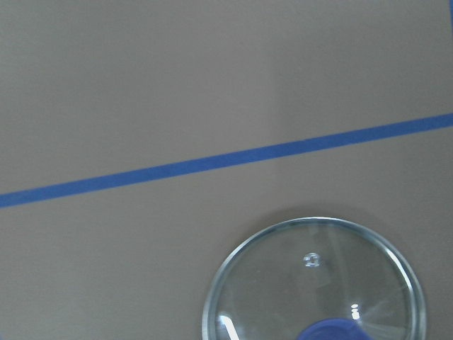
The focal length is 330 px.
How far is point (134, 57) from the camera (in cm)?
24.3
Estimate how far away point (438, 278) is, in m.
0.265
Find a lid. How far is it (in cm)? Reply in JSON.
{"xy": [310, 278], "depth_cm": 26.2}
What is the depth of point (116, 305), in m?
0.260
